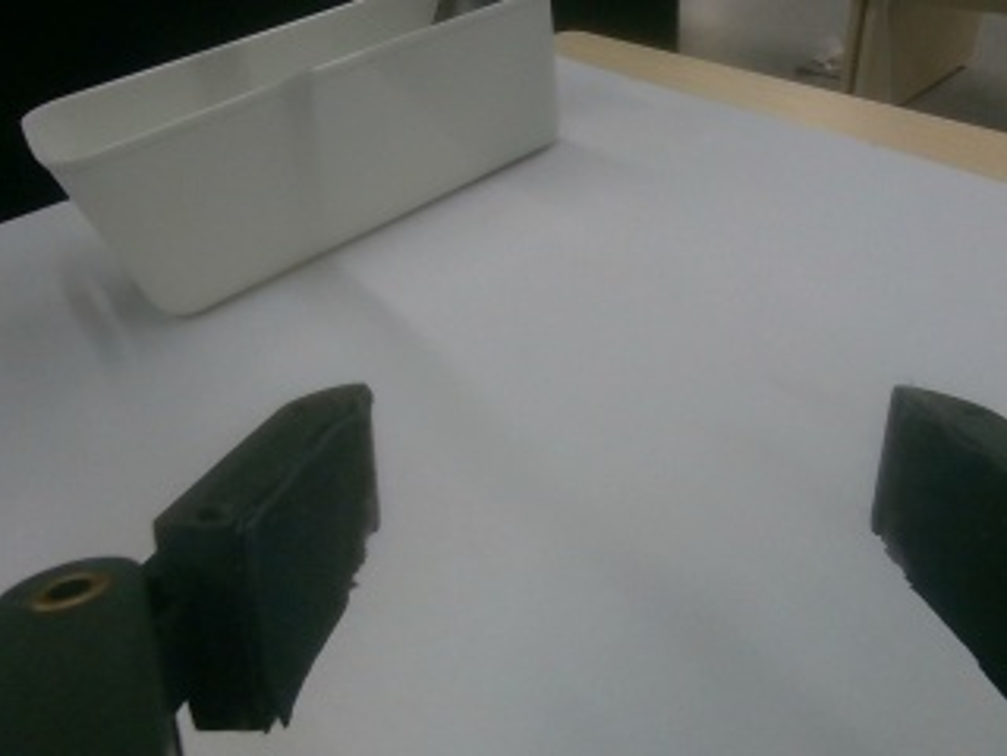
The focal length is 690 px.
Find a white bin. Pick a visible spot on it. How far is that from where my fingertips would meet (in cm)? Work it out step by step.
Where the fingertips would meet: pixel (619, 418), depth ~ 11.2 cm
White bin: pixel (253, 149), depth ~ 33.0 cm
Forward = object depth - fingertip depth = 33.0 - 11.2 = 21.8 cm
Right of the fingertips ~ -16.0 cm
Down from the fingertips ~ -11.7 cm
Distance = sqrt(forward**2 + right**2 + down**2) = sqrt(21.8**2 + (-16.0)**2 + (-11.7)**2) = 29.5 cm
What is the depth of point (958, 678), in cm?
18.4
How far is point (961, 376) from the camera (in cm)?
26.1
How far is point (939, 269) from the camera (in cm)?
30.9
